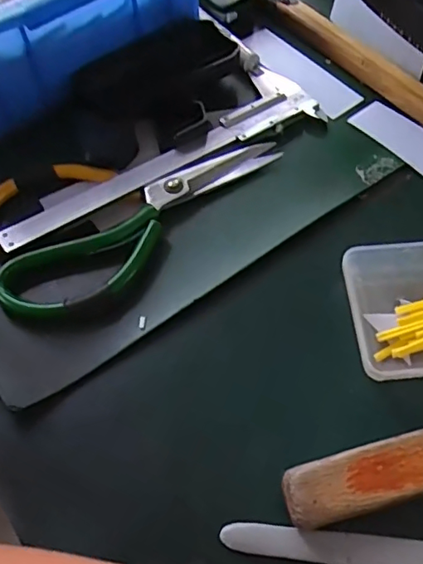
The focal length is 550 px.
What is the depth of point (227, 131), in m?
0.36
